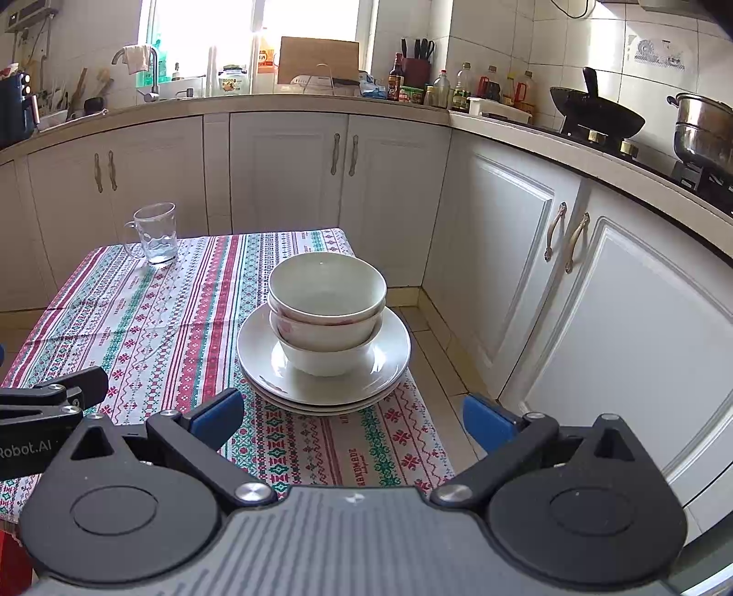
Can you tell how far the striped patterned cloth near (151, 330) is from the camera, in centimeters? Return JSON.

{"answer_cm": 40.4}

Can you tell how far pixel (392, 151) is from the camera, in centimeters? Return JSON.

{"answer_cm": 107.1}

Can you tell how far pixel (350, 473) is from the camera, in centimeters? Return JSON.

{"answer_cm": 27.7}

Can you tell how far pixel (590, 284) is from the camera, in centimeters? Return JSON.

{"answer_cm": 59.4}

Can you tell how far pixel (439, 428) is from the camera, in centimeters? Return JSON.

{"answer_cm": 98.1}

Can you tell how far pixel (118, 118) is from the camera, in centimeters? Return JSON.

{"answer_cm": 74.7}

